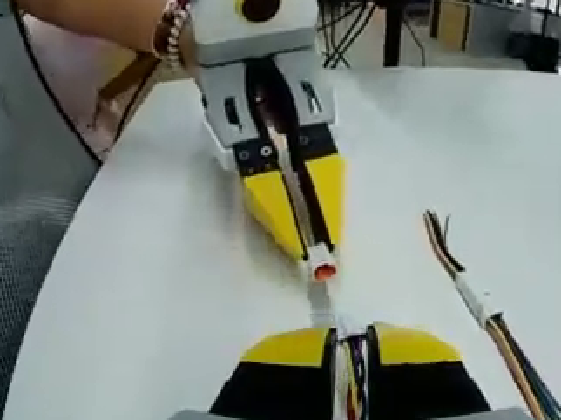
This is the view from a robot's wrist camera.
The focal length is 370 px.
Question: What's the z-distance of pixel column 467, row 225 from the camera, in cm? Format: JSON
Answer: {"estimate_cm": 23}

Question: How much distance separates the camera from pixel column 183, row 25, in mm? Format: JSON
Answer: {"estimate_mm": 249}

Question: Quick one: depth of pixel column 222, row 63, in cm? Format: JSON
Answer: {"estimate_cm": 22}

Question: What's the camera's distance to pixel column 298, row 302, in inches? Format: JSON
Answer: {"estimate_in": 8}

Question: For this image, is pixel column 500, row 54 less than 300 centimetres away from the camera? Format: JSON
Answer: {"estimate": false}

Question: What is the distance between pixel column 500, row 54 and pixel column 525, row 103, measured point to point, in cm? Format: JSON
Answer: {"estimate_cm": 499}

